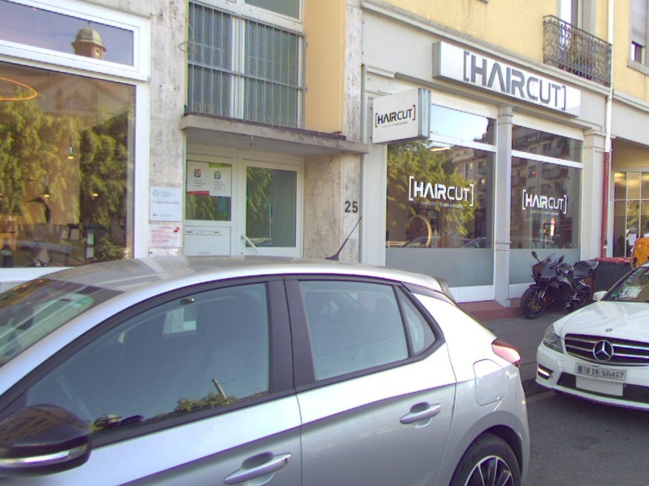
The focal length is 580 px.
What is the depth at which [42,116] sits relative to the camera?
413 inches

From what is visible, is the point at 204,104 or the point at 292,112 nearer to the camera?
the point at 204,104

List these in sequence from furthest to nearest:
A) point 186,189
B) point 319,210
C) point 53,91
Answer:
point 53,91 → point 319,210 → point 186,189

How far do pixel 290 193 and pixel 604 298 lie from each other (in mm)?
4603

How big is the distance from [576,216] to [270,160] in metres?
7.22

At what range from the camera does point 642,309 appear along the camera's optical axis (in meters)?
5.25

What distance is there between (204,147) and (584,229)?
8183mm

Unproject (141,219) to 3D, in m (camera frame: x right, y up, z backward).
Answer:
(-1.89, 0.24, -6.20)

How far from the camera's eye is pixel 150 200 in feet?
20.4

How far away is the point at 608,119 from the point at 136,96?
9.79m

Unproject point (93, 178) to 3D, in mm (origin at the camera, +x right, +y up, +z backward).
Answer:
(-3097, 838, -8101)

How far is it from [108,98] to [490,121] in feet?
20.5

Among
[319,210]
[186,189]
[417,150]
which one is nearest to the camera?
[186,189]

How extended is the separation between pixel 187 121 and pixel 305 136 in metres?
1.45

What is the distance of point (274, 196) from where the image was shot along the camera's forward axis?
9.05 meters

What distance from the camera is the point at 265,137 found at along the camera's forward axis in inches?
279

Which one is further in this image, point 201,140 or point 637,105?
point 637,105

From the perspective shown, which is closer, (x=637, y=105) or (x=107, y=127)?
(x=107, y=127)

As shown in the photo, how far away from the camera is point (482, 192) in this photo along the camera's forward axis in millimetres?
10094

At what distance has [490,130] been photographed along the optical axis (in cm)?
1010

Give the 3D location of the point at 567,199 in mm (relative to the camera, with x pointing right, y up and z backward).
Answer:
(4890, 848, -11309)

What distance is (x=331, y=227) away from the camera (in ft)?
25.8

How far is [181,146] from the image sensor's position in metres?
6.40
